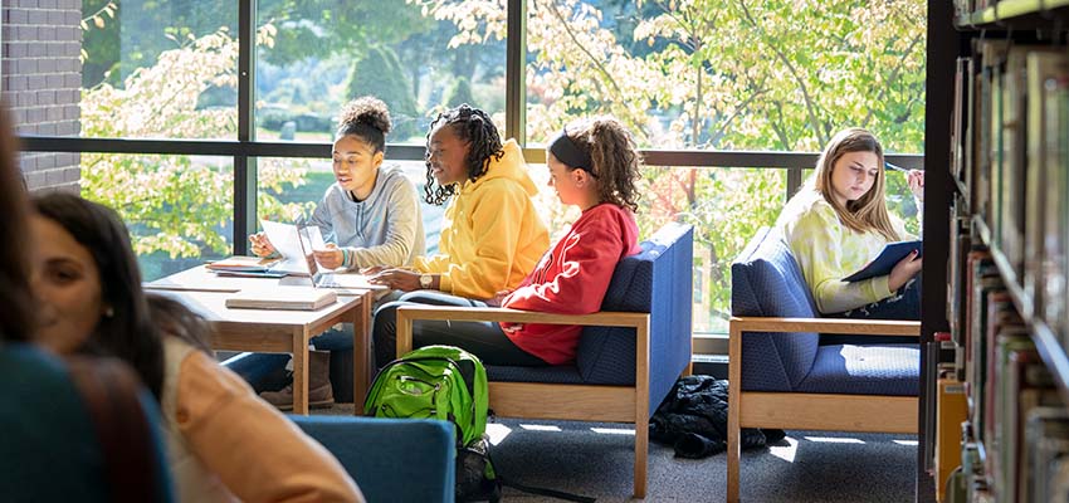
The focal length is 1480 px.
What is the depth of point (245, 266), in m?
4.961
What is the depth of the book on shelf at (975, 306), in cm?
241.1
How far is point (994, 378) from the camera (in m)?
2.070
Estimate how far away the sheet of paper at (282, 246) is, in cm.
463.3
